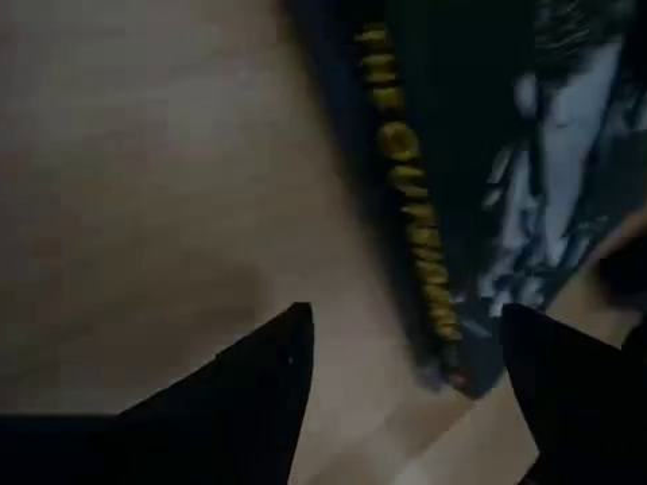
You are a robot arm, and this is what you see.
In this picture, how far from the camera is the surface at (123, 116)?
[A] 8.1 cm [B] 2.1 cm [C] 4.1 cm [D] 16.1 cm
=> A
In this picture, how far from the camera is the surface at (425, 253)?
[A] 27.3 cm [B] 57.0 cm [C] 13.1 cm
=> C
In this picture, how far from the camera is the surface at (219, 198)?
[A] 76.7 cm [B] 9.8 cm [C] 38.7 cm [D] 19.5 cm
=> B
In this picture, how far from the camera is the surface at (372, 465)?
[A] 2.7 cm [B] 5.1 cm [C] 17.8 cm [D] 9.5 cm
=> C
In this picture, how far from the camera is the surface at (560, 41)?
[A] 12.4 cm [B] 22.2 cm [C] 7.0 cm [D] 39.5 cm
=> A
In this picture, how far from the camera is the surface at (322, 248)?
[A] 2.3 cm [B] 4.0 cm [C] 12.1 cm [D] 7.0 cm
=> C
